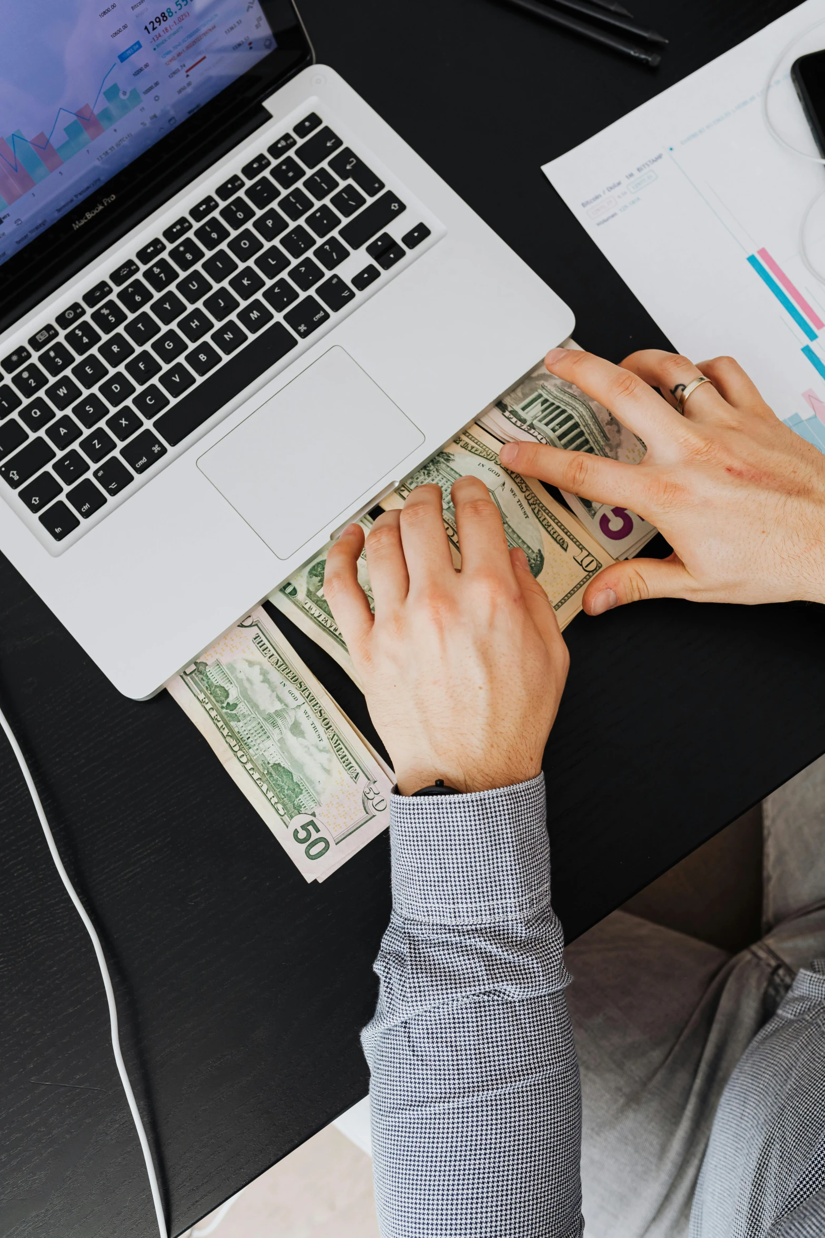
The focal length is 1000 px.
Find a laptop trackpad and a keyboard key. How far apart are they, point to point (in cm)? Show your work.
Laptop trackpad: at (312, 453), depth ≈ 55.5 cm
Keyboard key: at (225, 383), depth ≈ 55.7 cm
Gap in the image plane ≈ 6.3 cm
Depth gap = 55.7 - 55.5 = 0.2 cm
Distance = √(gap in the image plane² + depth gap²) = √(6.3² + 0.2²) = 6.3 cm
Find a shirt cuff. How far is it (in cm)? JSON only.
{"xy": [471, 854], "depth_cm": 50.0}
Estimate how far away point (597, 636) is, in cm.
55.9
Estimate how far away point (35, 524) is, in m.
0.546
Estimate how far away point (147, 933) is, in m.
0.539
